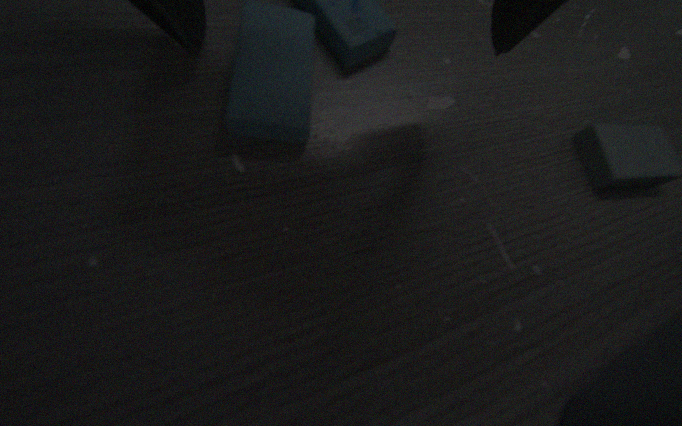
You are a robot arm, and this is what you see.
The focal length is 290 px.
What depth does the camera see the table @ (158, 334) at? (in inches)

around 2.8 in

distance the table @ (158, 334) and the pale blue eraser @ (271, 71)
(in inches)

around 3.0 in

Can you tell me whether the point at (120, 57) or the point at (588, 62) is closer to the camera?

the point at (120, 57)

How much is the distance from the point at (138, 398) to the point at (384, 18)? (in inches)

around 5.2 in

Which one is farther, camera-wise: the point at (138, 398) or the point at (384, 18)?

the point at (384, 18)

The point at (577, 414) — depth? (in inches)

around 3.5 in

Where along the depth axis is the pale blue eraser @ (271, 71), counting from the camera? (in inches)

around 3.7 in

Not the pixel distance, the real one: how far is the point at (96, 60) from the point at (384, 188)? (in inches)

around 3.8 in

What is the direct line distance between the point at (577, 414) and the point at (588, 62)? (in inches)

around 6.4 in

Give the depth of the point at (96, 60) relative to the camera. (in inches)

around 3.4 in

